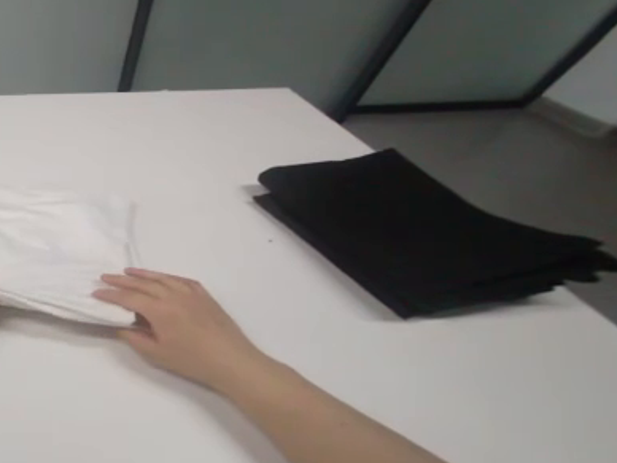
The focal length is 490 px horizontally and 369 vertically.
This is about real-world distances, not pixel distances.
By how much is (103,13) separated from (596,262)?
173.2cm

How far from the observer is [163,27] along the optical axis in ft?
6.35

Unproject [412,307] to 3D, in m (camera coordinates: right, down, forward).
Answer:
(0.087, 0.098, 0.626)

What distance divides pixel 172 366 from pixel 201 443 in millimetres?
74

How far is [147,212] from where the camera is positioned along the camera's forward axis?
60.8cm

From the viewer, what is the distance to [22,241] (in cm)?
47.6

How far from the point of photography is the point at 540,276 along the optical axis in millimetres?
660

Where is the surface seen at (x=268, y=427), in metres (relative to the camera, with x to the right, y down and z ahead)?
(-0.022, 0.183, 0.400)

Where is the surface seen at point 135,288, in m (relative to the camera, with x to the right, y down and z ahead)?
(-0.126, 0.067, 0.438)

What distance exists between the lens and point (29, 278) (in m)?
0.43

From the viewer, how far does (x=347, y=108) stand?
9.800ft

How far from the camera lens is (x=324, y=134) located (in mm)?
939

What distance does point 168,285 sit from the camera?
453 mm

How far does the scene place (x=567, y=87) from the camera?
144.85 inches
